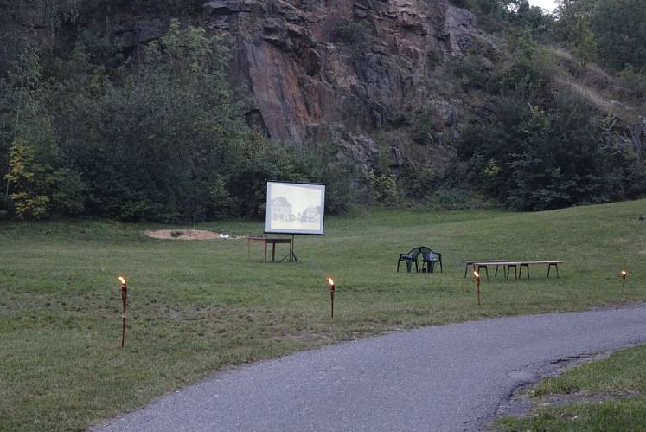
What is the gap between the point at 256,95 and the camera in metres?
53.6

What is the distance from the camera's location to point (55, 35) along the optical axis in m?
56.0

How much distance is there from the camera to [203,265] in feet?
77.0

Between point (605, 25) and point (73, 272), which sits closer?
point (73, 272)

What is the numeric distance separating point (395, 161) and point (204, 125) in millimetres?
19667

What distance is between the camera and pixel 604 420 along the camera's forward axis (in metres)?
7.59

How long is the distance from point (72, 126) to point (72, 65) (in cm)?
1210

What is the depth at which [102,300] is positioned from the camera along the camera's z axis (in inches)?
637

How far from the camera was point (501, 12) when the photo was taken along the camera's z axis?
74.6m

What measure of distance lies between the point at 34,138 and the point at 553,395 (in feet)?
112

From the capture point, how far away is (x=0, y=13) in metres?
36.2

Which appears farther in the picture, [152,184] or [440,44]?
[440,44]

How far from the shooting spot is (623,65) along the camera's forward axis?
6984 cm

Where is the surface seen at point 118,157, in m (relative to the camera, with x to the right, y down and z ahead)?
(-11.41, -3.24, 40.59)

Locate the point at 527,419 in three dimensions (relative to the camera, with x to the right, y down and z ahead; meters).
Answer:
(2.25, 2.23, 8.03)

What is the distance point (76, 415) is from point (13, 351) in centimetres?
337

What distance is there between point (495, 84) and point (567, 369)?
54.9 meters

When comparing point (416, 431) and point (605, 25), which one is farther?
point (605, 25)

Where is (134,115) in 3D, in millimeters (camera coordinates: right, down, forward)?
(-10363, -5514, 39899)

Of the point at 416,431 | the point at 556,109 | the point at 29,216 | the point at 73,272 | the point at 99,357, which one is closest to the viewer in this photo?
the point at 416,431

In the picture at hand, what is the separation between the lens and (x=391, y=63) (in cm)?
6102

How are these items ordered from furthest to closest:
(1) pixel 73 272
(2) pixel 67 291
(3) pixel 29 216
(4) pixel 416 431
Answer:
(3) pixel 29 216, (1) pixel 73 272, (2) pixel 67 291, (4) pixel 416 431

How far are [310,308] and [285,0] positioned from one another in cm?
4624
